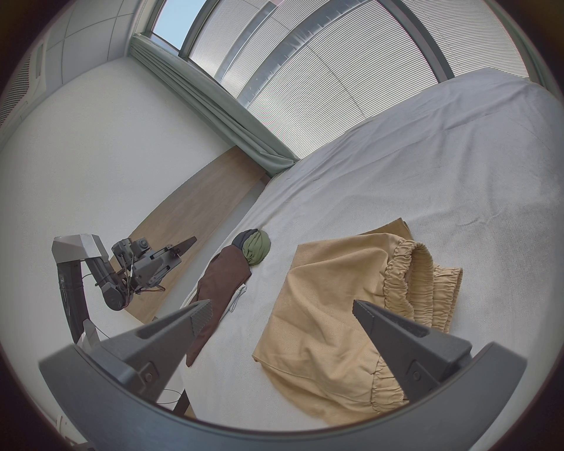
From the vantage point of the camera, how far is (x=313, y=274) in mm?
230

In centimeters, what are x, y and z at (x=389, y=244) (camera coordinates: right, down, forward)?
(13.3, 2.3, 16.2)

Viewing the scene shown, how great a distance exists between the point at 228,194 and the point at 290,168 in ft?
1.792

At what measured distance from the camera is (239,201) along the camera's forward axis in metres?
1.166

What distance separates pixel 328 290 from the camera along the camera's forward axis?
0.637ft

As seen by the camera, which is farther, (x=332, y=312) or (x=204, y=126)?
(x=204, y=126)

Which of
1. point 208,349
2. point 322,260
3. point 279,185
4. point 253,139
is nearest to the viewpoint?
point 322,260

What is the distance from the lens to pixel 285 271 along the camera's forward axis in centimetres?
34.3

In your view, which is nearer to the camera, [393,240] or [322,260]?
[393,240]

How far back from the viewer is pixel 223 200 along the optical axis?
1.088 m

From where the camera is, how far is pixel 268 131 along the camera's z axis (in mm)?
1105

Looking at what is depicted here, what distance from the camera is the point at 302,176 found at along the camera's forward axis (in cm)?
75.7

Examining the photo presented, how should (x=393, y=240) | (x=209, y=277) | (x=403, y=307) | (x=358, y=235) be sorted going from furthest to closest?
(x=209, y=277) → (x=358, y=235) → (x=393, y=240) → (x=403, y=307)

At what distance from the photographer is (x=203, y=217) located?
959 millimetres

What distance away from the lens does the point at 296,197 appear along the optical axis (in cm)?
60.9

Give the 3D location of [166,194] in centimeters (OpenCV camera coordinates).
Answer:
(-77.1, -21.0, 86.0)

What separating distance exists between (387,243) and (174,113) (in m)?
1.713

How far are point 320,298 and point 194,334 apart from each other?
170 millimetres

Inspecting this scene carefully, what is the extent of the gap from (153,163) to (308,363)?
1.314 m

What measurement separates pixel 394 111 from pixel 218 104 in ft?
4.138

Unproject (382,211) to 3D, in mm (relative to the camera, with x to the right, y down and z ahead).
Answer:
(187, -27, 251)

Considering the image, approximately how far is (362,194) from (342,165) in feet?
0.820

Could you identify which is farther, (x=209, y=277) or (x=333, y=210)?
(x=209, y=277)
